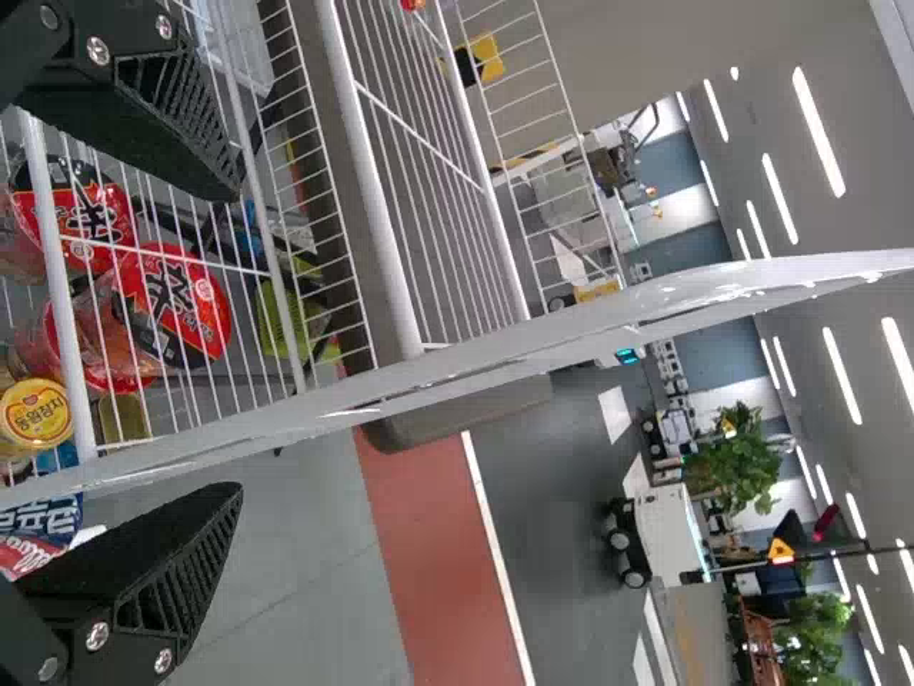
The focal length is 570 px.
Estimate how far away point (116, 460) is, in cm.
37.4
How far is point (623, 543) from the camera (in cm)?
451.2
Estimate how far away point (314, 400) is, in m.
0.322
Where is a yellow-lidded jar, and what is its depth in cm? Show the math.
Location: (36, 420)
Edge pixels: (36, 379), (36, 452)
Size in pixels = 452 - 379 = 73 px
True size ≈ 7.6 cm
Distance = focal length · true size / size in pixels = 570 · 7.6 / 73 = 59.3 cm
